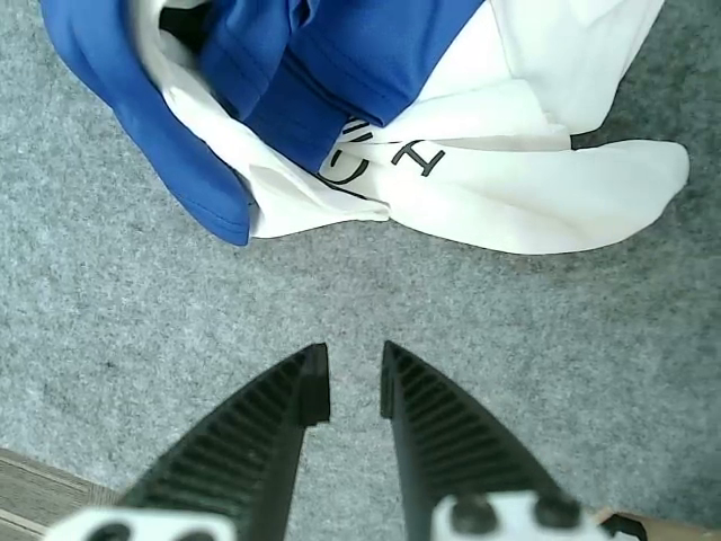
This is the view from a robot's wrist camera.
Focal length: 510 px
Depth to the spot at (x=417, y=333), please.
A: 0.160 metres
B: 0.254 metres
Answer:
B
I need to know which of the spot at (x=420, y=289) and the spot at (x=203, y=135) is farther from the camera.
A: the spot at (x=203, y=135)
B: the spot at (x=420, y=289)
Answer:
B
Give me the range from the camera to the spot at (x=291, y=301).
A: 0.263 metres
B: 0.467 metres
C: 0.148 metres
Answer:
A
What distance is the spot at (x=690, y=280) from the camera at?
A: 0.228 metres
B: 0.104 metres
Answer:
A
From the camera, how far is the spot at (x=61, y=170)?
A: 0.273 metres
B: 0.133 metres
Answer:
A
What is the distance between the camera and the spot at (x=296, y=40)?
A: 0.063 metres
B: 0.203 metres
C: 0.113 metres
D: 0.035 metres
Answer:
B
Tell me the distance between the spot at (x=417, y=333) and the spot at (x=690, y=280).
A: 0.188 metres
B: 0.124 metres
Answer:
B
